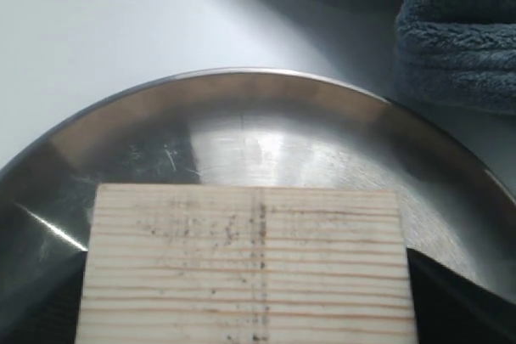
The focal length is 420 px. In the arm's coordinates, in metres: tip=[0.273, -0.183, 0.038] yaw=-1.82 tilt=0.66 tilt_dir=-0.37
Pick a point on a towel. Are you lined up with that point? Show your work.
Towel: at (457, 44)
Going straight down, the gripper lands at: (248, 296)
Gap right in the image ≈ 0.085 m
Gap up in the image ≈ 0.097 m
Image right, in the arm's axes = (cos(yaw), sin(yaw)) = (cos(-1.82), sin(-1.82)) = (-0.247, -0.969)
Image up, in the arm's axes = (-sin(yaw), cos(yaw)) = (0.969, -0.247)
Move = gap right * image right + gap up * image up = 0.085 * (-0.247, -0.969) + 0.097 * (0.969, -0.247) = (0.073, -0.106) m
New position = tip + move = (0.273, -0.183) + (0.073, -0.106) = (0.346, -0.289) m
Distance to move = sqrt(0.073^2 + (-0.106)^2) = 0.129 m
Lined up (within 0.02 m)? 0.129 >= 0.02, so no
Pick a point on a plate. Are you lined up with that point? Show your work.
Plate: at (228, 126)
Going straight down, the gripper lands at: (248, 296)
Gap right in the image ≈ -0.003 m
Gap up in the image ≈ 0.081 m
Image right, in the arm's axes = (cos(yaw), sin(yaw)) = (cos(-1.82), sin(-1.82)) = (-0.247, -0.969)
Image up, in the arm's axes = (-sin(yaw), cos(yaw)) = (0.969, -0.247)
Move = gap right * image right + gap up * image up = -0.003 * (-0.247, -0.969) + 0.081 * (0.969, -0.247) = (0.079, -0.017) m
New position = tip + move = (0.273, -0.183) + (0.079, -0.017) = (0.352, -0.200) m
Distance to move = sqrt(0.079^2 + (-0.017)^2) = 0.081 m
Lined up (within 0.02 m)? 0.081 >= 0.02, so no
